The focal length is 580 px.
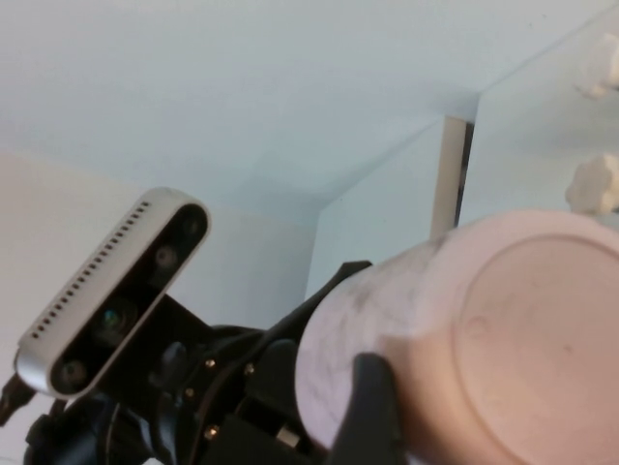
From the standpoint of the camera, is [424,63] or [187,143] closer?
[424,63]

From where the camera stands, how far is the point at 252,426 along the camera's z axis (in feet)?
0.626

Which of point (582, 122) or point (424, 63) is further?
point (424, 63)

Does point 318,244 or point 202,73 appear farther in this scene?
point 318,244

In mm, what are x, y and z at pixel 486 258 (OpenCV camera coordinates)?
(30, 2, 100)

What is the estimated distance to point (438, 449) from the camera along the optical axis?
0.311 ft

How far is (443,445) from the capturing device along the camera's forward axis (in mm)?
94

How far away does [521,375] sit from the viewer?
0.096 meters

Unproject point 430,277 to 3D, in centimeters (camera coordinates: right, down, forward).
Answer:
(2.2, 0.6, 10.4)

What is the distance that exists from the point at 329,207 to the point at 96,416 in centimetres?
97.3

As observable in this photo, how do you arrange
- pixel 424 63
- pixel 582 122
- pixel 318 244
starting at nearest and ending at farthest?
pixel 582 122, pixel 424 63, pixel 318 244

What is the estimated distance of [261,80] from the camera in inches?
32.51

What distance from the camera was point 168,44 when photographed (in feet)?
2.560

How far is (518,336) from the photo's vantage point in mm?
97

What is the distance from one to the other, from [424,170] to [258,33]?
11.50 inches

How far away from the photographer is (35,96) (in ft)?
3.400

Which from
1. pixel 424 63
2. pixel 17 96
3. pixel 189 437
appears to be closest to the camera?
pixel 189 437

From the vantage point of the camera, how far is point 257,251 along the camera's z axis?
1.491m

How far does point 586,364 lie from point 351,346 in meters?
0.047

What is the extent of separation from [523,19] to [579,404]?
577mm

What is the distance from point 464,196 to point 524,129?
0.114m

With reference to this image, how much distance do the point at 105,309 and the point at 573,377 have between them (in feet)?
0.575

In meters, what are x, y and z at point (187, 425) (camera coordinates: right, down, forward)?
(-0.044, 0.065, 0.214)
